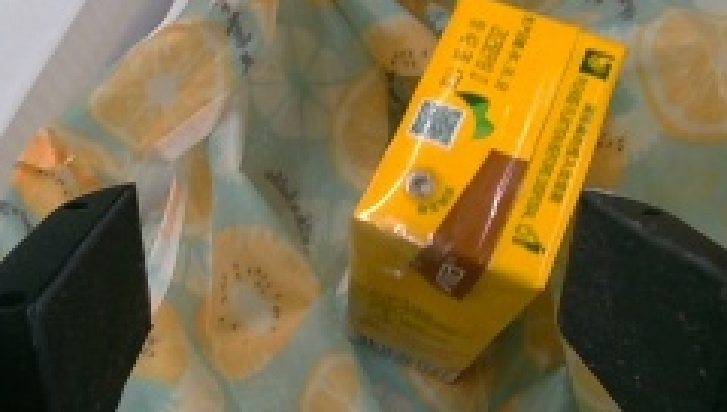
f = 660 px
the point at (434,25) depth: 22.9 centimeters
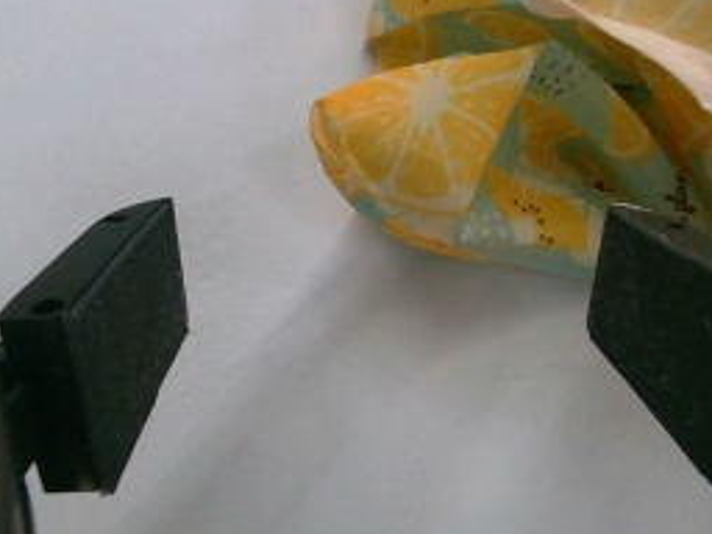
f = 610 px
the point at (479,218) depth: 13.4 centimeters
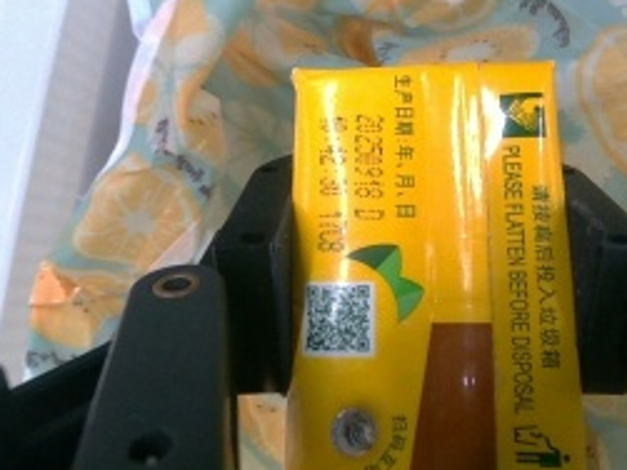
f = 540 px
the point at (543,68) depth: 8.9 centimeters
